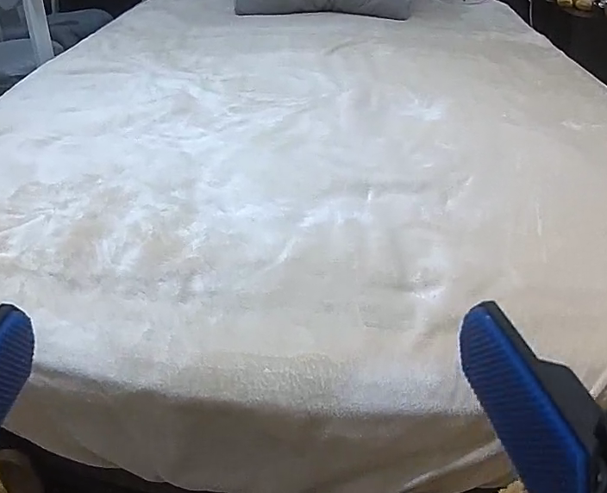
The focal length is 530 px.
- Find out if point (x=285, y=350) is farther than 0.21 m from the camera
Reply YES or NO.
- YES
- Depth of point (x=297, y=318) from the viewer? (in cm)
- About 51.6 cm
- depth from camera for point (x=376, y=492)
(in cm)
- About 51.9 cm
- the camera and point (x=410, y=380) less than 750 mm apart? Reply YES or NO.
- YES
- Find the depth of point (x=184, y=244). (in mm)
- About 582 mm
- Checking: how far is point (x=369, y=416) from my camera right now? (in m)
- About 0.467 m
